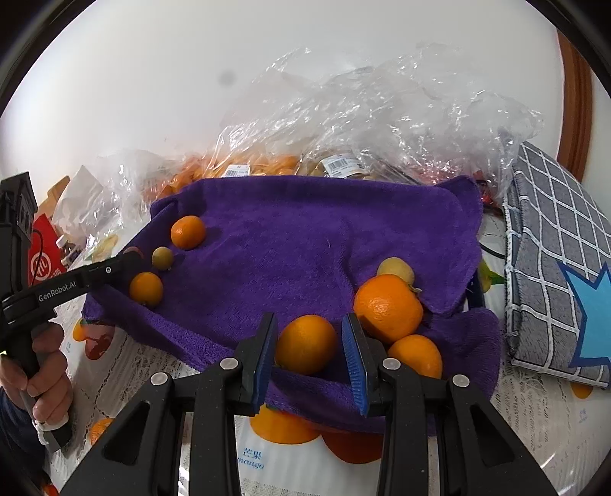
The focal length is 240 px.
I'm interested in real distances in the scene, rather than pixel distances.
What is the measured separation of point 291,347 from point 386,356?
51 millimetres

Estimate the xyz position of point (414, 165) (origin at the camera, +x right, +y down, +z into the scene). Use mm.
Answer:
(129, -116, 253)

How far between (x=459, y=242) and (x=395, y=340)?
106 millimetres

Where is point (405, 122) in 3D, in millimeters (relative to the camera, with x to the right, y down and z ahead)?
(126, -180, 252)

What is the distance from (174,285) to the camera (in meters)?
0.20

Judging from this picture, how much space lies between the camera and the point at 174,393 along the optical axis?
0.200 feet

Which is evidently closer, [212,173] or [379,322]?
[379,322]

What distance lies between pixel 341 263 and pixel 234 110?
32.6cm

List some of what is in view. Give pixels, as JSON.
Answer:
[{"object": "yellow fruit", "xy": [395, 268]}, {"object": "red packet", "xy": [44, 263]}, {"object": "grey checked cloth", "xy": [553, 248]}]

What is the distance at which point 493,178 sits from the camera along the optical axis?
19.1 cm

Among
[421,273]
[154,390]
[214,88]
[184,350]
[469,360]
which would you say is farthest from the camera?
[214,88]

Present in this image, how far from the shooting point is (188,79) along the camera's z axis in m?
0.32

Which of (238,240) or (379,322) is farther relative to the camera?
(238,240)

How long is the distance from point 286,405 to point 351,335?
0.186ft

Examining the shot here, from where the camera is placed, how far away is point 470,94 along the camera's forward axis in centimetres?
15.4

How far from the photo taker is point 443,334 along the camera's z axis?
5.16 inches

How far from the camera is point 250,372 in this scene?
2.87 inches

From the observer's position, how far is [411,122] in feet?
0.81
